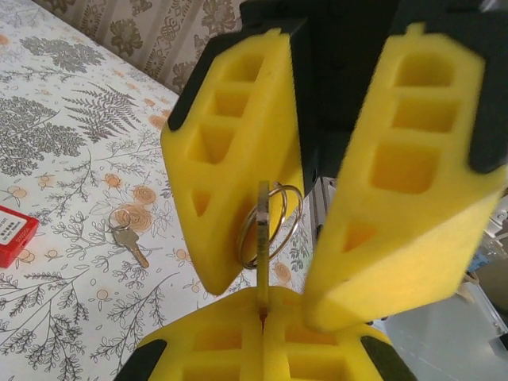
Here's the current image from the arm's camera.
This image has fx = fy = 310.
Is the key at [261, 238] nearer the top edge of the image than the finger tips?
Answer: yes
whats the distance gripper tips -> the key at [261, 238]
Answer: 3.6 cm
